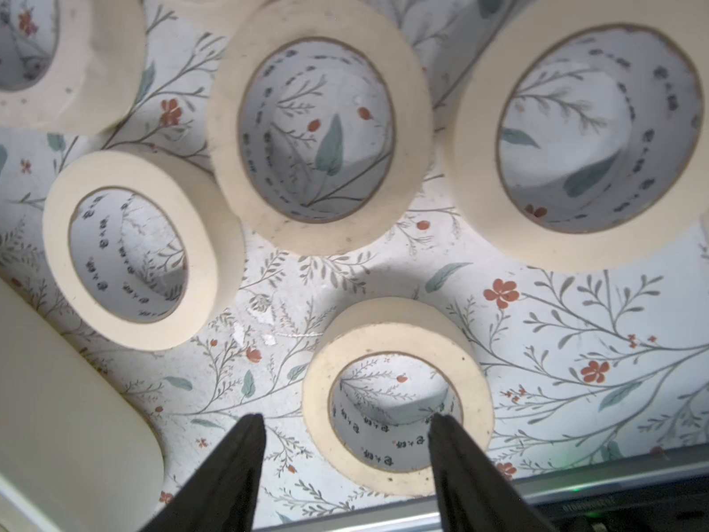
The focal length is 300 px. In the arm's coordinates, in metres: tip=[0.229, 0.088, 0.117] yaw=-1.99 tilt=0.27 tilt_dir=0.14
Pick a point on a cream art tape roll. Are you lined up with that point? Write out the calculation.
Cream art tape roll: at (143, 231)
Spot straight below the gripper: (375, 320)
Offset right in the image ≈ -0.173 m
Offset up in the image ≈ 0.041 m
Image right, in the arm's axes = (cos(yaw), sin(yaw)) = (cos(-1.99), sin(-1.99)) = (-0.407, -0.913)
Image up, in the arm's axes = (-sin(yaw), cos(yaw)) = (0.913, -0.407)
Move = offset right · image right + offset up · image up = -0.173 · (-0.407, -0.913) + 0.041 · (0.913, -0.407) = (0.108, 0.141) m
Goal = tip + move = (0.229, 0.088) + (0.108, 0.141) = (0.337, 0.229) m
Distance to move = √(0.108² + 0.141²) = 0.178 m
Lined up (within 0.02 m)? 0.178 ≥ 0.02, so no
